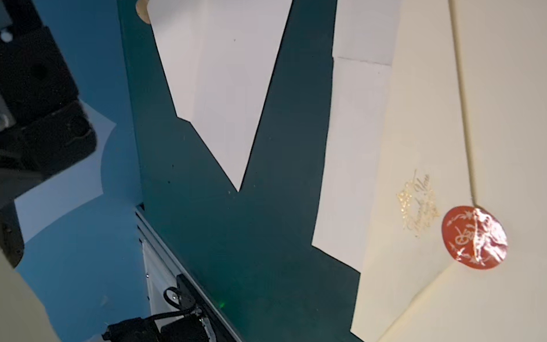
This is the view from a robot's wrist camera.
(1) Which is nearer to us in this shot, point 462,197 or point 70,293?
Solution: Point 462,197.
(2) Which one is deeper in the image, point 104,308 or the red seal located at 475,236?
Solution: Point 104,308.
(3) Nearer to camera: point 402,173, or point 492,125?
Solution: Point 492,125.
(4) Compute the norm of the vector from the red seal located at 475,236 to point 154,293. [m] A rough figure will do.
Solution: 0.70 meters.
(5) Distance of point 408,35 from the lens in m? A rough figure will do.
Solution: 0.22 meters.
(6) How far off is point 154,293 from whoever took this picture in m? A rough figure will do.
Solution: 0.78 meters.
